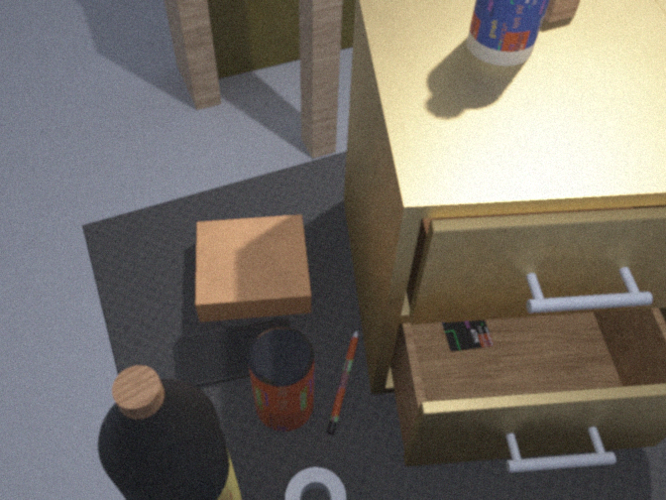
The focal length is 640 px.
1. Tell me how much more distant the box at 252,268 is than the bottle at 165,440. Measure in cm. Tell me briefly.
Roughly 37.0 cm.
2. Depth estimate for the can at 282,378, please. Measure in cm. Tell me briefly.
The depth is 61.9 cm.
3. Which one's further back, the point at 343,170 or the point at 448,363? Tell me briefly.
The point at 343,170 is the more distant one.
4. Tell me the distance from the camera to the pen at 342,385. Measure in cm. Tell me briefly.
Around 73.9 cm.
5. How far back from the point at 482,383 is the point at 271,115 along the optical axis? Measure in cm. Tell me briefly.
The point at 271,115 is farther by 168.1 cm.
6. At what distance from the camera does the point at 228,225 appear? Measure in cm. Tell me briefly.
It's about 83.8 cm away.
